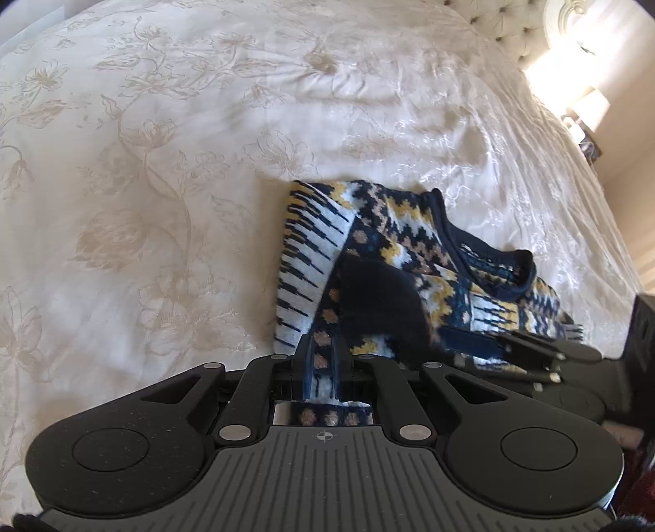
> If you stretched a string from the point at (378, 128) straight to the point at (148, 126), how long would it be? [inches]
around 10.2 in
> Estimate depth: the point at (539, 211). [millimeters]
around 456 mm
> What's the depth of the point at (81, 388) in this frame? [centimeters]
around 13.6 cm
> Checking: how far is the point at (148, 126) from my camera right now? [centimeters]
around 21.8 cm
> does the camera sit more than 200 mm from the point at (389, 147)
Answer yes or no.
yes
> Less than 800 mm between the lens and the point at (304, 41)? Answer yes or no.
yes
